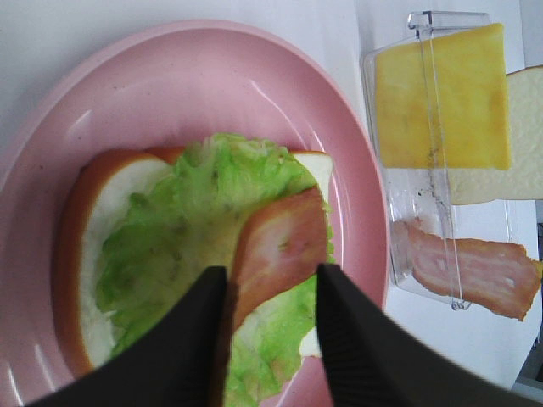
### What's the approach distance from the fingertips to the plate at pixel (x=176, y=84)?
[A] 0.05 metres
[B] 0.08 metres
[B] 0.08 metres

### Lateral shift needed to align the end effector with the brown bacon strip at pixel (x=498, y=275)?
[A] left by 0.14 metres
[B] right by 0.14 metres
[B] right by 0.14 metres

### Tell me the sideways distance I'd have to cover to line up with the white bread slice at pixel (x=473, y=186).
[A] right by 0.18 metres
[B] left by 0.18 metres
[A] right by 0.18 metres

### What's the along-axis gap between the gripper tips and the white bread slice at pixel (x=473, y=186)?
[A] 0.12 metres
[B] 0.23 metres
[B] 0.23 metres

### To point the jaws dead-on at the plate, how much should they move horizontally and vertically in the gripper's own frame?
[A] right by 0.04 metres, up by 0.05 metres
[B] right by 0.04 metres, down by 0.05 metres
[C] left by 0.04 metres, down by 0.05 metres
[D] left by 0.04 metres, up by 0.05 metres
[D] left by 0.04 metres, up by 0.05 metres

